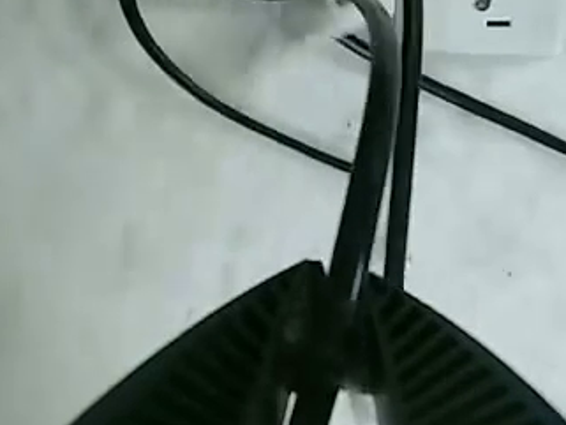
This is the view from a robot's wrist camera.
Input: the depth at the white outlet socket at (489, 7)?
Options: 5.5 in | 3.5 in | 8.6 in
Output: 8.6 in
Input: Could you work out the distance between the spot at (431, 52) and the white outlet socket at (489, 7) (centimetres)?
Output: 2.0 cm.
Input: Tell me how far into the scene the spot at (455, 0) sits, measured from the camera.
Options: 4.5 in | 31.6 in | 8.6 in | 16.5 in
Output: 8.6 in
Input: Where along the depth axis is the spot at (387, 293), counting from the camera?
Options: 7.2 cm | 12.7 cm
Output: 12.7 cm
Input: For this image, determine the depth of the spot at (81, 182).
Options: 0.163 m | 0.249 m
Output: 0.249 m
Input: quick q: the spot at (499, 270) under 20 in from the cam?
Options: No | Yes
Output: Yes
